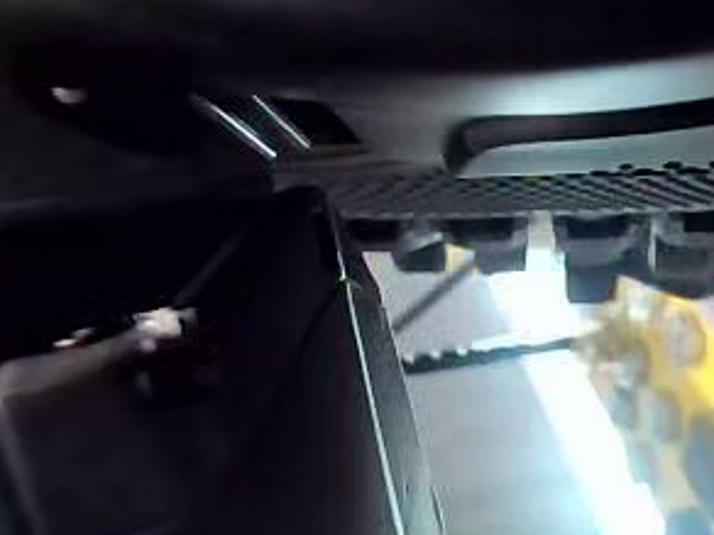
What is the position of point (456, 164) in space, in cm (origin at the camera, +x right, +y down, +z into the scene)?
(0.9, -0.9, 6.8)

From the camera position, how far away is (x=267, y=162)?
0.072m

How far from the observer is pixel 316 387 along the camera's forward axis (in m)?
0.061

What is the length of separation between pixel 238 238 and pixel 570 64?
29mm

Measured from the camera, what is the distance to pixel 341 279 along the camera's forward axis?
0.225 ft

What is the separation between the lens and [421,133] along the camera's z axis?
6.2cm

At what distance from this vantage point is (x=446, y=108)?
2.27 inches

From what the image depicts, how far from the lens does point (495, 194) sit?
0.077m

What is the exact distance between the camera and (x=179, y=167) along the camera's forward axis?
63mm

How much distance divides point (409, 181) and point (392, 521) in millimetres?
33

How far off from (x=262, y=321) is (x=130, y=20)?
22 millimetres

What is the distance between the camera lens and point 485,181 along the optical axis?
7.4 centimetres

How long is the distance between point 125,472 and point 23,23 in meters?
0.032

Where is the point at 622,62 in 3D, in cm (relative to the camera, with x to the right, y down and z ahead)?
(1.9, -1.5, 5.2)

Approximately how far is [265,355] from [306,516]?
0.044 ft

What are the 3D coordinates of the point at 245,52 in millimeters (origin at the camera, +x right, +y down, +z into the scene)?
(-7, -15, 55)

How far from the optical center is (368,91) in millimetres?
56
